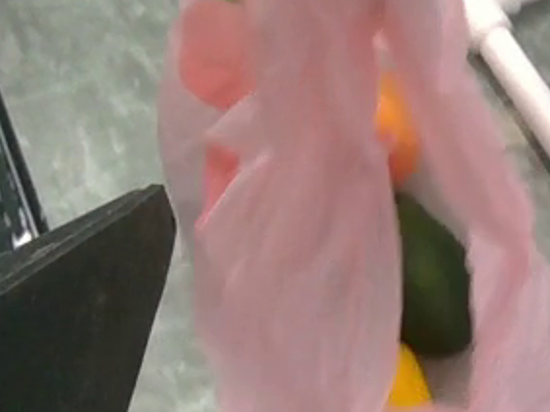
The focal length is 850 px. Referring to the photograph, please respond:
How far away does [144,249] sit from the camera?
14.7 centimetres

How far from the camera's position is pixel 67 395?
0.398ft

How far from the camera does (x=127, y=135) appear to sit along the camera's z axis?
568 mm

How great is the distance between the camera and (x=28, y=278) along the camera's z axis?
0.360ft

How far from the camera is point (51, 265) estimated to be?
0.378ft

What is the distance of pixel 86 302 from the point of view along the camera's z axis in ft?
0.409

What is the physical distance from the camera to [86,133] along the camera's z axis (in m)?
0.573

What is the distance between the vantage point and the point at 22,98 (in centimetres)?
58.8
